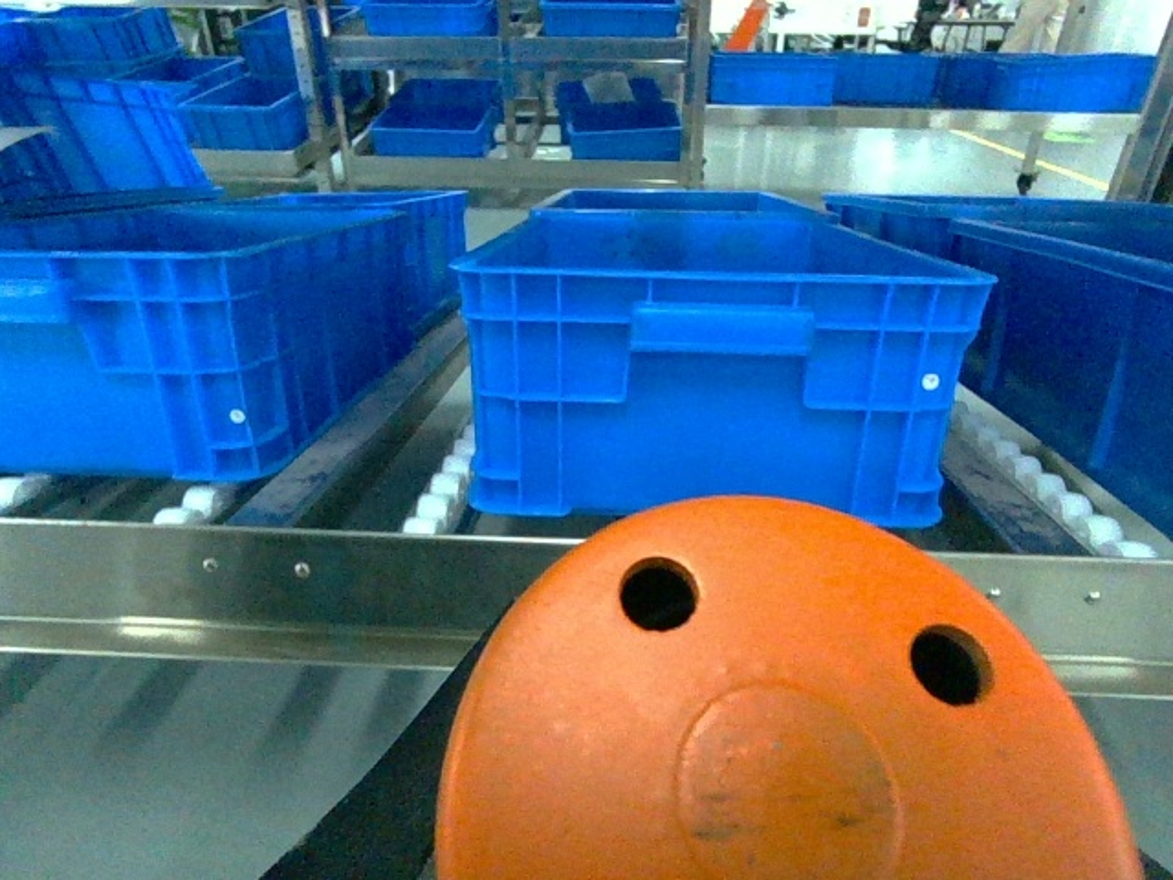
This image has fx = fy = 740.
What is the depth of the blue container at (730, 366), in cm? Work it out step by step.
Actual size ≈ 29.5 cm
Edge pixels: (472, 359), (958, 373)
Size in the image = √((958 - 472)² + (373 - 359)²) = 486 px
Depth = focal length · actual size / size in the image = 740 · 29.5 / 486 = 44.9 cm
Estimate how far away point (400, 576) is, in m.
0.439
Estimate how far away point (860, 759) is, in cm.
6.7
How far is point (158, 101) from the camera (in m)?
1.130
